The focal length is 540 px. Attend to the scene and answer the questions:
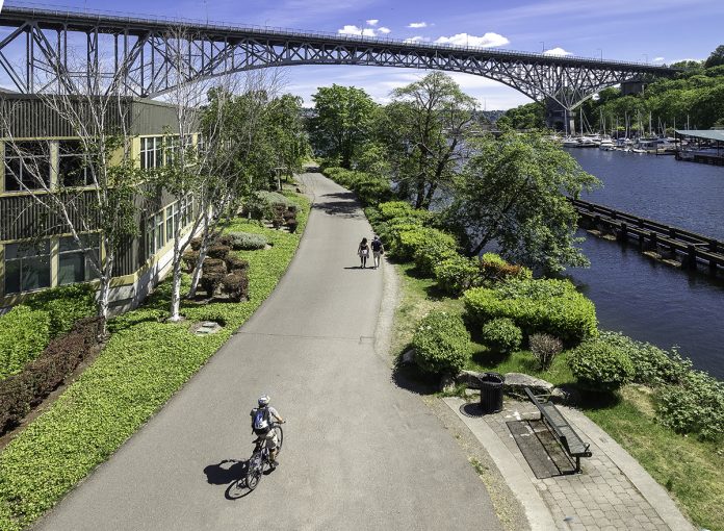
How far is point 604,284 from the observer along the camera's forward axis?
98.0 feet

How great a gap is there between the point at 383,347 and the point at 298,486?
7.41 m

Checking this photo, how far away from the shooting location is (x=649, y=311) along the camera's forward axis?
82.2ft

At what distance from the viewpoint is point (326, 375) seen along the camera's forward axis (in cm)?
1509

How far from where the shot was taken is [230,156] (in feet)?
69.4

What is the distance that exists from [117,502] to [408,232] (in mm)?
22240

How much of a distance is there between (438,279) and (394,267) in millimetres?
4919

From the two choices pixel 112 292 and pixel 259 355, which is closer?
pixel 259 355

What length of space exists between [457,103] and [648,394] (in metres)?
28.5

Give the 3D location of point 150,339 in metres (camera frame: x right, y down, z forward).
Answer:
(-6.69, 2.35, 17.08)

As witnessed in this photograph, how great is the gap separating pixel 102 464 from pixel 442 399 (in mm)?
7917

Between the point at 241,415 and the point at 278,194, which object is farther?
the point at 278,194

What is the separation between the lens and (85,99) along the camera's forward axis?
1839 cm

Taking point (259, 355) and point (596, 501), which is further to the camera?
point (259, 355)

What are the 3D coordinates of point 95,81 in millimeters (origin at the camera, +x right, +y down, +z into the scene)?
(-8779, -6041, 17781)

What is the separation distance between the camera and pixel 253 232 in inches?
1296

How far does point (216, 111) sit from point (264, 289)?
27.2ft

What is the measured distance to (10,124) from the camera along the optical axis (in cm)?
1717

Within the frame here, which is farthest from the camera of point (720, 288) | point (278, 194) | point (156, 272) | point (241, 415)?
point (278, 194)

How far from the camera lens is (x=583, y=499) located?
9.78m

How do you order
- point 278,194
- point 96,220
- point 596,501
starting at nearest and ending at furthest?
1. point 596,501
2. point 96,220
3. point 278,194

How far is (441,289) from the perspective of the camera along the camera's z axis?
76.2 ft

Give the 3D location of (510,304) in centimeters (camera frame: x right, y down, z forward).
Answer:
(487, 128, 1775)
